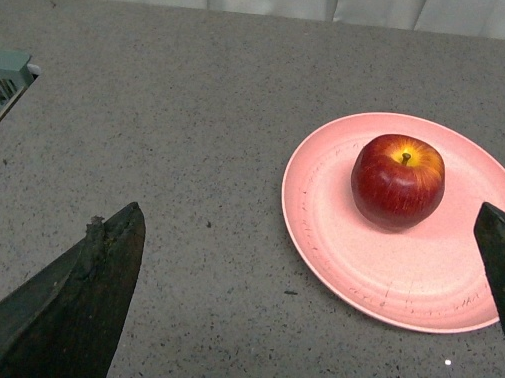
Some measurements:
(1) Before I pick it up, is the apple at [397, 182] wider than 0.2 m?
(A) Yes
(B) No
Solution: B
